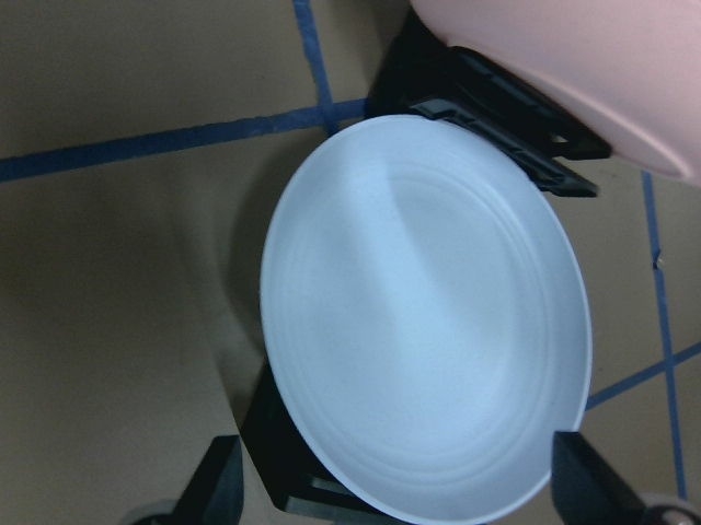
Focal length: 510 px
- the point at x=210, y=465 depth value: 12.4 cm
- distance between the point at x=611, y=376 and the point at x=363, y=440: 24.2 cm
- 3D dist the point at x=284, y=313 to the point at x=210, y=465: 12.7 cm
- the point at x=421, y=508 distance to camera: 24.6 cm
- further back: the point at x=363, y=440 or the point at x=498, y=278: the point at x=498, y=278
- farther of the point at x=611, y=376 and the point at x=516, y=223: the point at x=611, y=376
